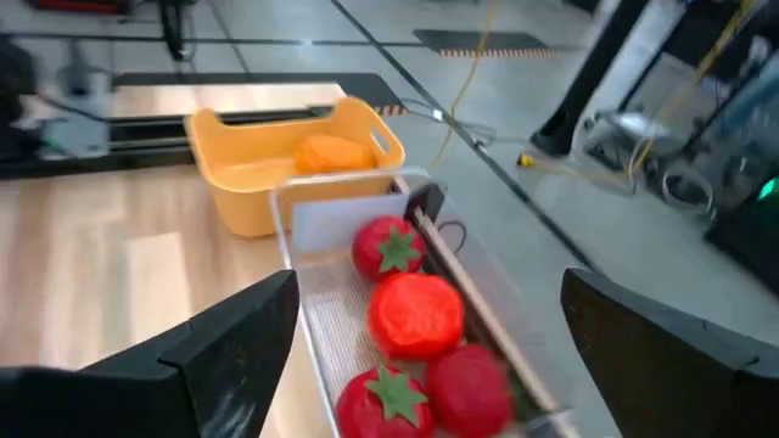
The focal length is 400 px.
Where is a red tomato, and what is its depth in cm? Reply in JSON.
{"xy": [415, 308], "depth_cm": 31.8}
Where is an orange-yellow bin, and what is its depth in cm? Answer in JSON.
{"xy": [245, 153], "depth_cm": 47.0}
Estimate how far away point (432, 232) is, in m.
0.434
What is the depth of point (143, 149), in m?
0.440
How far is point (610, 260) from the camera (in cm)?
184.5
